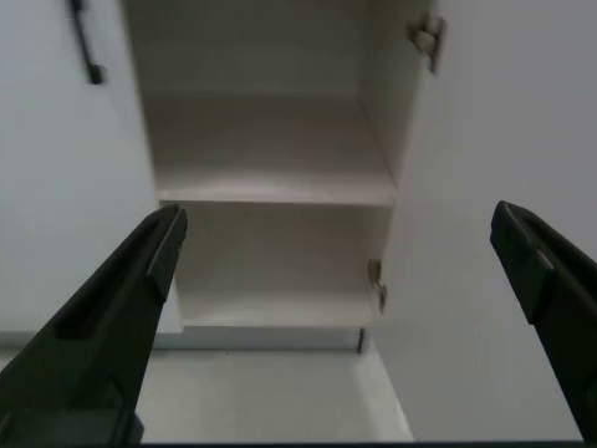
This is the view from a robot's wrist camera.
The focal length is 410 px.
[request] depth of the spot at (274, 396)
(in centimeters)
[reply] 78.6 centimeters
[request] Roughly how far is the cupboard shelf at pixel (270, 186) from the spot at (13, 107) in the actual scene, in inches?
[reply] 14.1 inches
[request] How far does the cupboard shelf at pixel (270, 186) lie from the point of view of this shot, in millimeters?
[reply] 648 millimeters
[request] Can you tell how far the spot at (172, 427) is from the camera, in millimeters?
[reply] 739 millimeters
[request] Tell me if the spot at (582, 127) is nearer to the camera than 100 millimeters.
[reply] no
